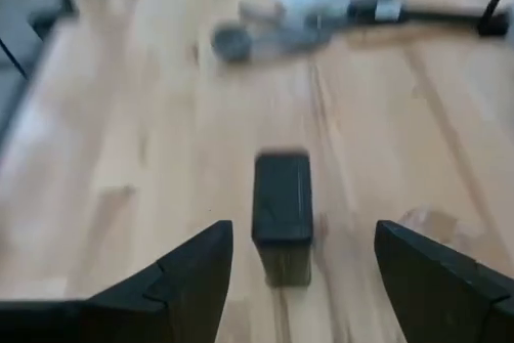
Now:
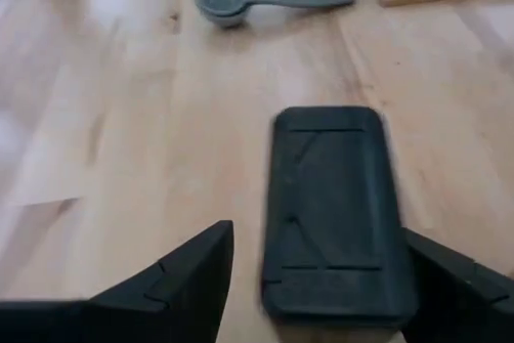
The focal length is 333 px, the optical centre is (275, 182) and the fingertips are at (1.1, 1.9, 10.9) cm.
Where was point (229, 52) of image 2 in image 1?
[236, 81]
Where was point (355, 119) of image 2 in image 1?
[296, 164]
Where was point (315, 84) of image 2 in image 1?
[294, 109]
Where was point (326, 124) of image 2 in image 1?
[281, 166]
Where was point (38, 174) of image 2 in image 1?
[108, 171]
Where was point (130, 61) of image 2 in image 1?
[164, 87]
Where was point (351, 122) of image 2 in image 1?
[293, 166]
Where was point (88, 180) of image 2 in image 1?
[142, 176]
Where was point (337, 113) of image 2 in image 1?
[286, 159]
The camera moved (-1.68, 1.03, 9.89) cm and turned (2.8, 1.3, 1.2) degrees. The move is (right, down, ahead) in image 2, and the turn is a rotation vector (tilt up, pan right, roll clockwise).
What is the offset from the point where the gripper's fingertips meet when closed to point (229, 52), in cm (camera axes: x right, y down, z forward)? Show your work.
In image 1: (236, 81)
Lens distortion: small
Without the rotation = (236, 81) rotated by (-2.8, -1.3, -1.2) degrees = (227, 99)
Parallax in y = 99 - 52 = 47 px
Pixels from centre = 99 - 182 = -83 px
Depth = (focal length * move down - pixels from centre * move ahead) / parallax = (333 * 1.03 - (-83) * 9.89) / 47 = (342.99 - (-820.87)) / 47 = 1163.86 / 47 = 24.8 cm
Right of the camera = (x - centre x) * depth / focal length = (229 - 275) * 24.8 / 333 = -3.4 cm
Down from the camera = (y - centre y) * depth / focal length = (52 - 182) * 24.8 / 333 = -9.7 cm
From the fingertips = (right, down, depth) - fingertips = (-3.4, -9.7, 24.8) - (1.1, 1.9, 10.9) = (-4.5, -11.6, 13.9) cm
Is that point where the fingertips would close? no
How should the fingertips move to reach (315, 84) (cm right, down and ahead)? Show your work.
In image 1: (294, 109)
Lens distortion: small
Without the rotation = (294, 109) rotated by (-2.8, -1.3, -1.2) degrees = (285, 126)
Parallax in y = 126 - 84 = 42 px
Pixels from centre = 126 - 182 = -56 px
Depth = (focal length * move down - pixels from centre * move ahead) / parallax = (333 * 1.03 - (-56) * 9.89) / 42 = (342.99 - (-553.84)) / 42 = 896.83 / 42 = 21.4 cm
Right of the camera = (x - centre x) * depth / focal length = (315 - 275) * 21.4 / 333 = 2.6 cm
Down from the camera = (y - centre y) * depth / focal length = (84 - 182) * 21.4 / 333 = -6.3 cm
From the fingertips = (right, down, depth) - fingertips = (2.6, -6.3, 21.4) - (1.1, 1.9, 10.9) = (1.5, -8.2, 10.5) cm
Is that point where the fingertips would close? no
